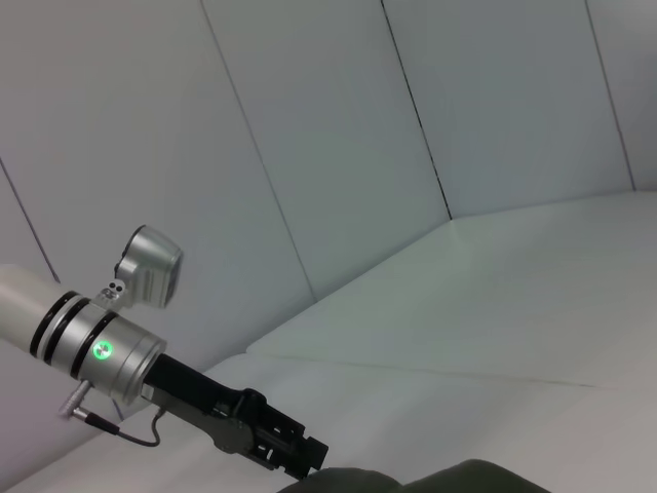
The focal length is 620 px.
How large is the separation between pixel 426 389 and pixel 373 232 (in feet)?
2.101

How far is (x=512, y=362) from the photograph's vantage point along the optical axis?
624mm

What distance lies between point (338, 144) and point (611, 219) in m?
0.511

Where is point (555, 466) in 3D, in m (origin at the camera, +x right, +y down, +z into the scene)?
(0.157, 0.155, 0.447)

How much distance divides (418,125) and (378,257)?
312 millimetres

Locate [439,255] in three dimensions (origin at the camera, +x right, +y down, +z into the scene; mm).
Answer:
(190, 12, 1122)

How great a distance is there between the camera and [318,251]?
116.6 centimetres

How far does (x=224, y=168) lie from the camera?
1.053 m

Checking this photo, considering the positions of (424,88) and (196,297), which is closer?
(196,297)

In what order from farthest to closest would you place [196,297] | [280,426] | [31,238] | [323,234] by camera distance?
[323,234] → [196,297] → [31,238] → [280,426]

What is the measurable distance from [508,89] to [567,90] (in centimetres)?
11.4

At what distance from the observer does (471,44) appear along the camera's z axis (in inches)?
46.52

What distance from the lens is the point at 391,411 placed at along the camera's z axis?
615 millimetres

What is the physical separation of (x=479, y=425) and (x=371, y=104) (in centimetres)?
85.9

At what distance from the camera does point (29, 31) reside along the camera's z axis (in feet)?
2.845

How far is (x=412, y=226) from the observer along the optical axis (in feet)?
4.312

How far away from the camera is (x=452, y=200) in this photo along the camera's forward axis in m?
1.354

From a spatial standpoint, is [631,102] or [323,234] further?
[323,234]

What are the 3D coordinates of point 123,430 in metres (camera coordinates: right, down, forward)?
(-0.288, 0.249, 0.857)

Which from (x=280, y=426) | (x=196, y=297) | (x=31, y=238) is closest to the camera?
(x=280, y=426)

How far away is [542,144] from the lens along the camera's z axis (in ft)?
3.770

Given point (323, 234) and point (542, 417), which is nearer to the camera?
point (542, 417)

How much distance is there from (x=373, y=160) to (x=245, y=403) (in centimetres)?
85.8
